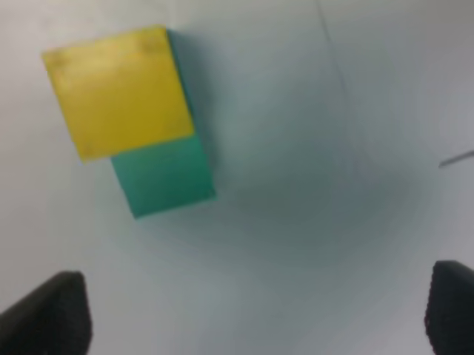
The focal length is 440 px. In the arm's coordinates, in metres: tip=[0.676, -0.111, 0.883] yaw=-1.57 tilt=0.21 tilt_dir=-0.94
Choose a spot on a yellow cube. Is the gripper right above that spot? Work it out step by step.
Yellow cube: at (119, 89)
Going straight down, the gripper lands at: (210, 194)
Offset right in the picture ≈ -0.036 m
Offset up in the picture ≈ 0.050 m
Picture right, in the arm's axes = (cos(yaw), sin(yaw)) = (cos(-1.57), sin(-1.57)) = (0.001, -1.000)
Picture up, in the arm's axes = (-sin(yaw), cos(yaw)) = (1.000, 0.001)
Move = offset right × picture right + offset up × picture up = -0.036 × (0.001, -1.000) + 0.050 × (1.000, 0.001) = (0.050, 0.036) m
Goal = tip + move = (0.676, -0.111) + (0.050, 0.036) = (0.726, -0.075) m
Length of the move = √(0.050² + 0.036²) = 0.062 m
Lined up (within 0.02 m)? 0.062 ≥ 0.02, so no
